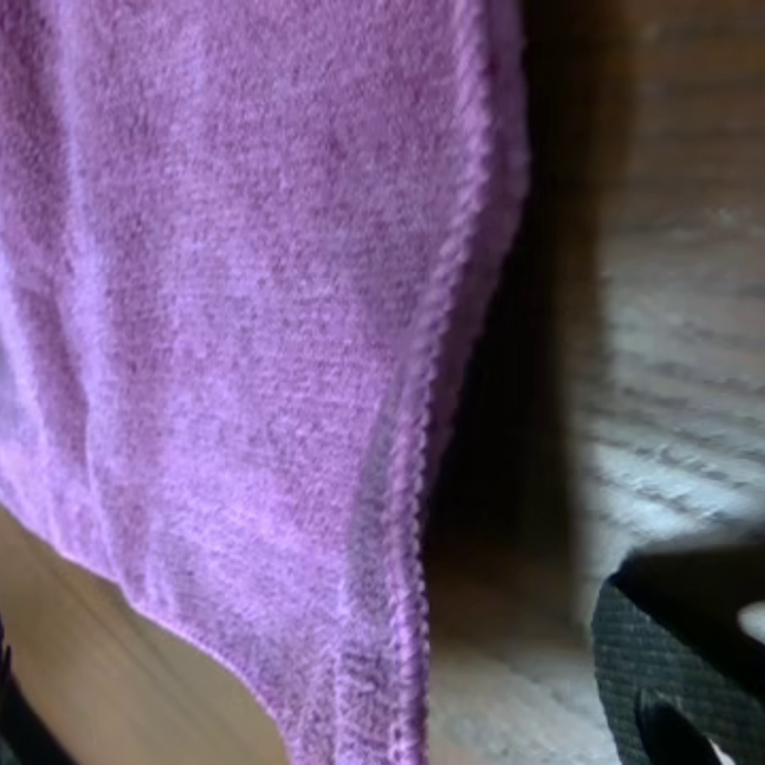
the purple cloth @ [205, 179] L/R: left
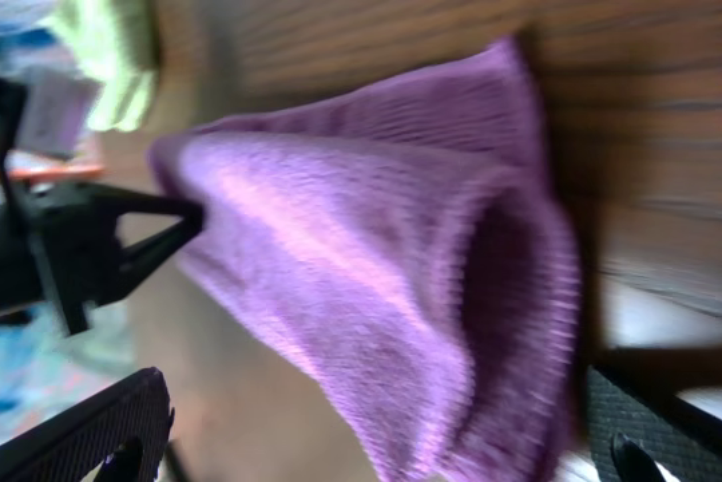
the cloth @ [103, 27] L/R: left
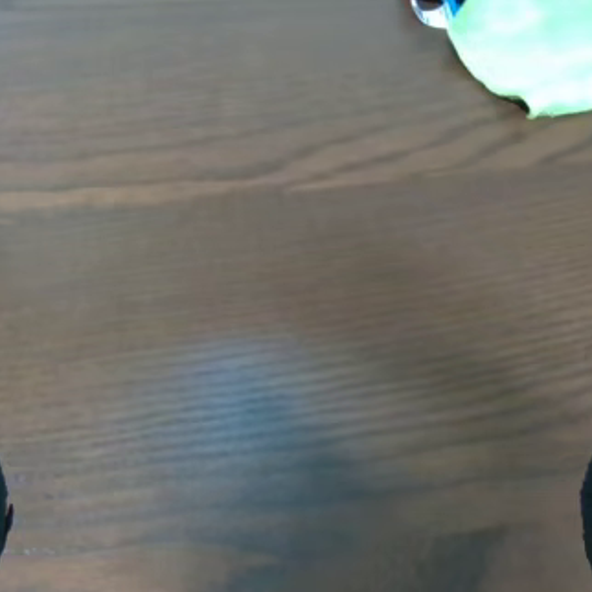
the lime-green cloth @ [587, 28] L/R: right
